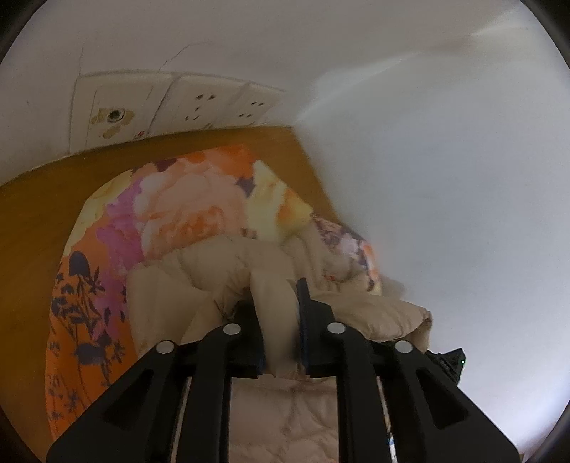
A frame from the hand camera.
If you stretched a string from point <369, 264> straight to point <129, 83>, how long would it be? (in centimeters) Round it. Number only. 46
hey which is further back, point <451, 139> or point <120, 91> point <451, 139>
Compute the norm of the vector from point <451, 139> to point <439, 334>. (in centimeters) Round it. Number only. 47
please estimate depth for point <369, 264>
(in centimeters) Round it. Number only. 42
If you stretched a string from point <219, 334> straight to point <120, 91>, how long would it be? (in centimeters) Round it. Number only. 18
Give me the range from the camera to point <286, 217>. (in centimeters) Round it. Number only. 29
Looking at this photo, what's the depth of point <129, 83>? (in centimeters) Round it. Number only. 11
